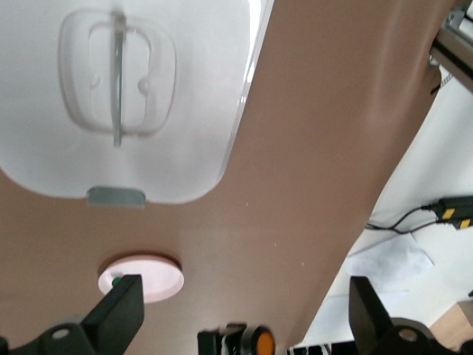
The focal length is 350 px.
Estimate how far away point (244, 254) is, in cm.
81.6
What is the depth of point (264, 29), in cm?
30.7
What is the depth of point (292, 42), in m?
0.479
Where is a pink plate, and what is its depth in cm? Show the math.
Pixel: (153, 274)
Edge pixels: (105, 268), (182, 286)
Size in the image = √((182 - 105)² + (286 - 268)²) = 79 px
Actual size ≈ 17.9 cm
Depth = focal length × actual size / size in the image = 350 × 17.9 / 79 = 79.3 cm
